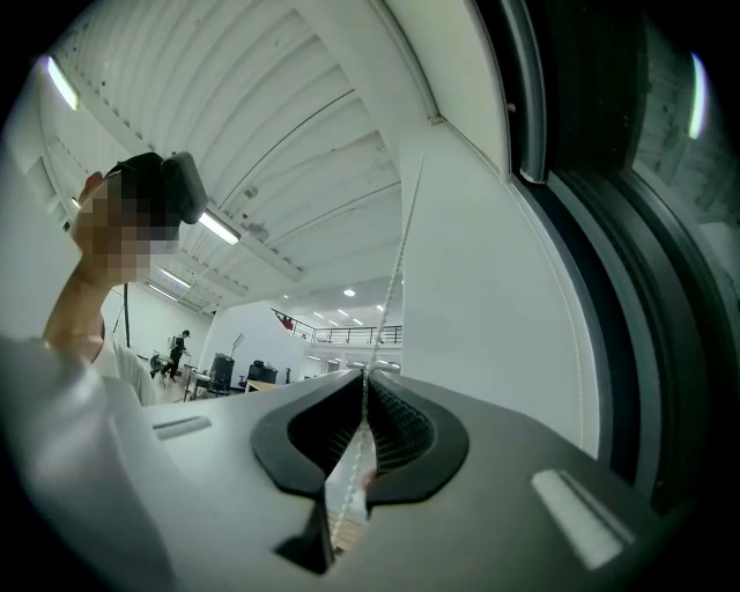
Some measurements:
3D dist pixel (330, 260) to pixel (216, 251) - 1.78 meters
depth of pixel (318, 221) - 1.56 meters
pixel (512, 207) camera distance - 0.22 meters
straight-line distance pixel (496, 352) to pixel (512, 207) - 0.23 meters
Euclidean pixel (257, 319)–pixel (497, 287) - 4.93 meters
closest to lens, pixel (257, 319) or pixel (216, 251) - pixel (216, 251)
